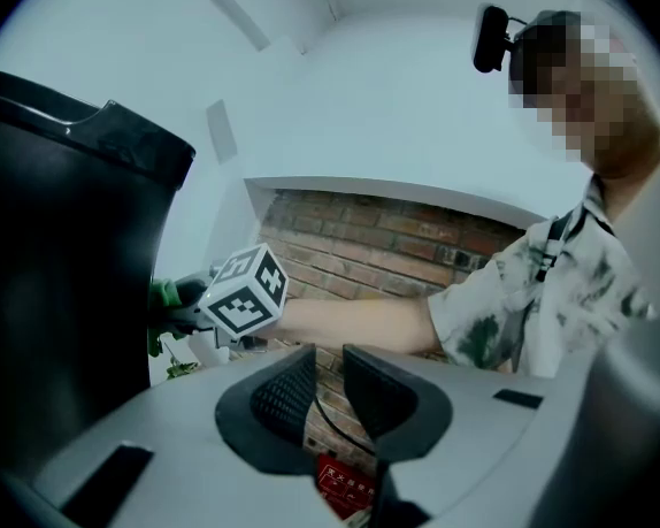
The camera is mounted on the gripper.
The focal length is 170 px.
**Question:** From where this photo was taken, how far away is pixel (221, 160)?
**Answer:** 23.2 inches or so.

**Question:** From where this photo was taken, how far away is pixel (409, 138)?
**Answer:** 13.8 inches or so.

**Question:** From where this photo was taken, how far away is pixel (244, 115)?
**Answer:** 18.5 inches or so.

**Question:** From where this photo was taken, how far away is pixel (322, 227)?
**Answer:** 23.3 inches or so.

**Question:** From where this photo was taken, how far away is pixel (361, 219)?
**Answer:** 21.2 inches or so.

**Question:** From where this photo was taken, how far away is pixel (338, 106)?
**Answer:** 16.0 inches or so.

